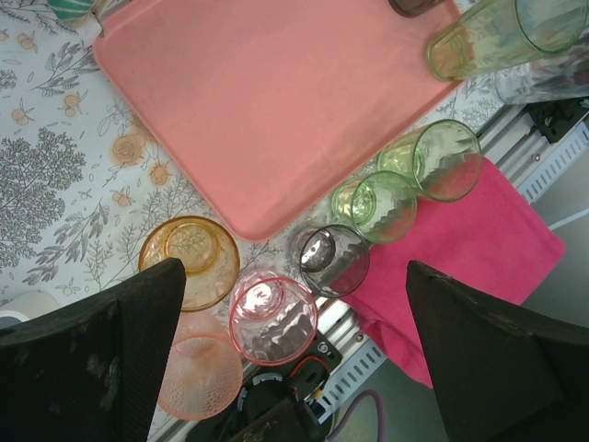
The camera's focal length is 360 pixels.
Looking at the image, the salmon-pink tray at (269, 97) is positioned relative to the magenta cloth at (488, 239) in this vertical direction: up.
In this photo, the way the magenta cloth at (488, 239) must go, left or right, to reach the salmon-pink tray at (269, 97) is left.
